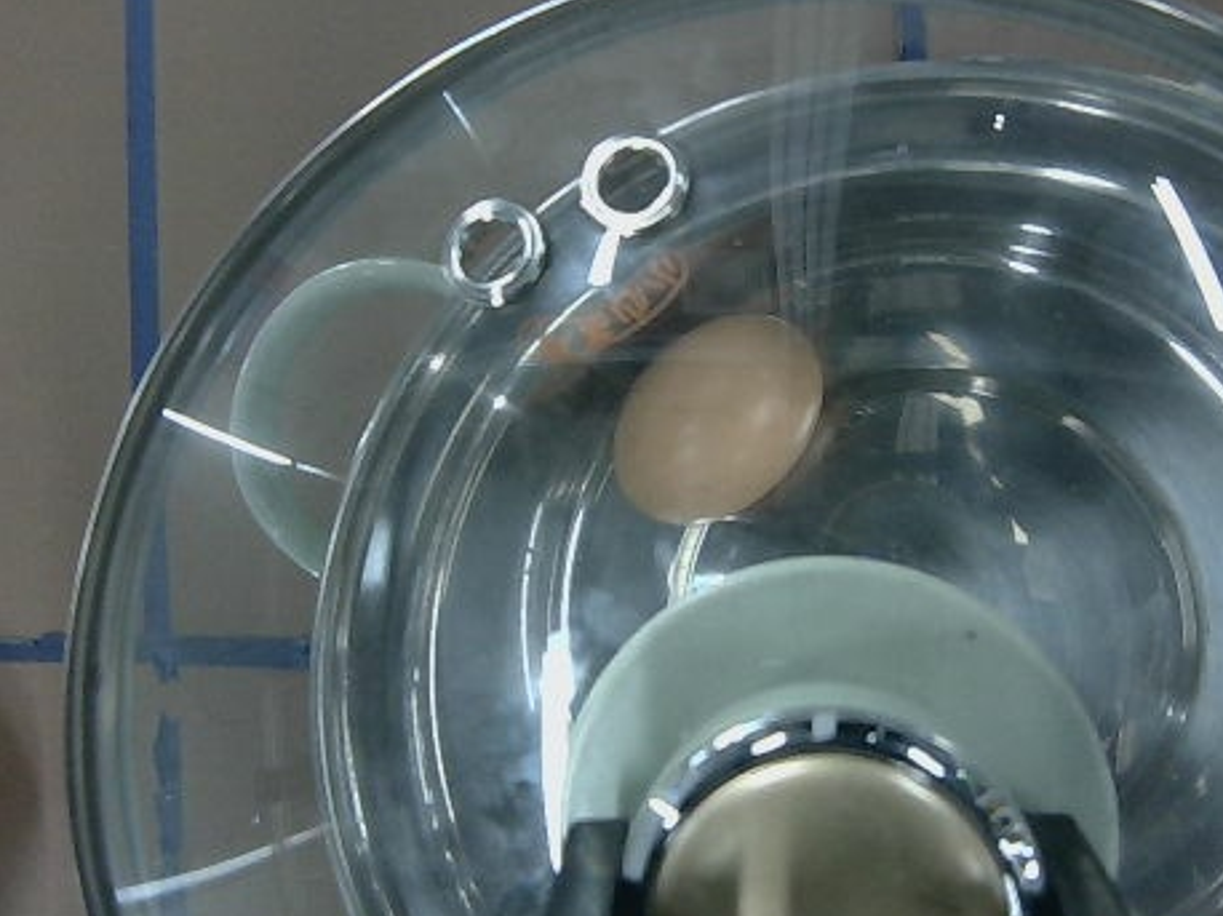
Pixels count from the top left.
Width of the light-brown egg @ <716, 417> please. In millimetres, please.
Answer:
52 mm
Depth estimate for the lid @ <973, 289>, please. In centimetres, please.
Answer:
23.8 cm
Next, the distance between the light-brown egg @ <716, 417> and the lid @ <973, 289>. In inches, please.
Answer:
2.5 in
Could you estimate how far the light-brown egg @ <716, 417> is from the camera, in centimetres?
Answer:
26.6 cm
